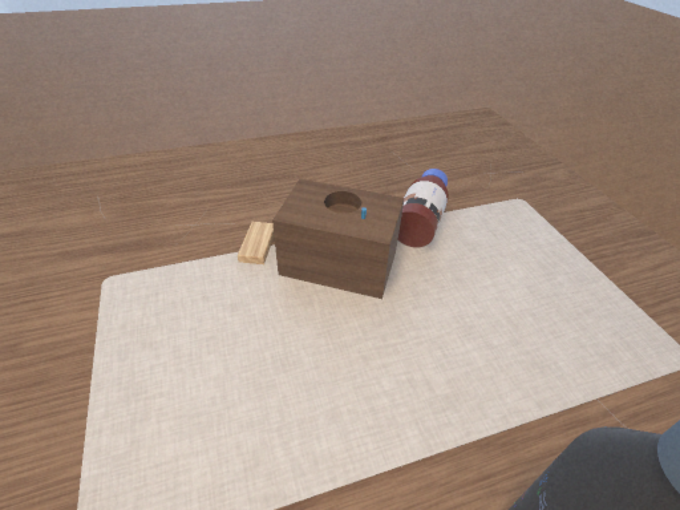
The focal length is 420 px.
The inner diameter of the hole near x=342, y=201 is 33 mm.
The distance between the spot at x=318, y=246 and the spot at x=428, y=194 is 137 mm.
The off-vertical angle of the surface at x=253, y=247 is 90°.
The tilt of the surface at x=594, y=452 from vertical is 30°.
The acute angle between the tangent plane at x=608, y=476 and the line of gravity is 30°.
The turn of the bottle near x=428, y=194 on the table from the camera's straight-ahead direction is 21°.
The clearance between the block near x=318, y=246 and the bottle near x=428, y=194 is 13 mm.
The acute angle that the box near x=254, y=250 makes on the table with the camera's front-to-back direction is 5°.
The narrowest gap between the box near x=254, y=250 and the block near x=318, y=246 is 18 mm.
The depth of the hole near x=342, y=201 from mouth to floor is 14 mm.
